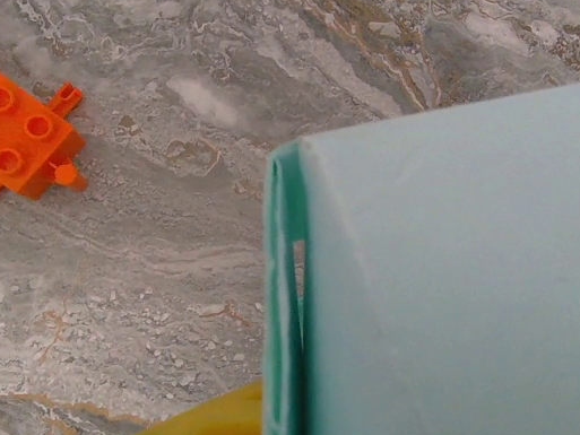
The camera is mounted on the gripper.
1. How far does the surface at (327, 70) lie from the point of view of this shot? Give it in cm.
21.1
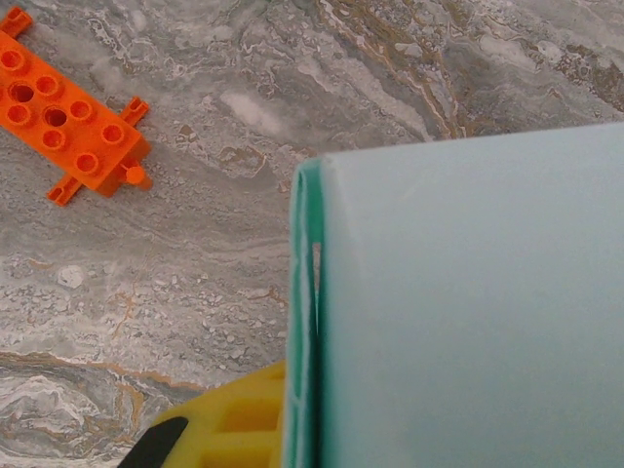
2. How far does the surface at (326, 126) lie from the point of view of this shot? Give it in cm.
20.1
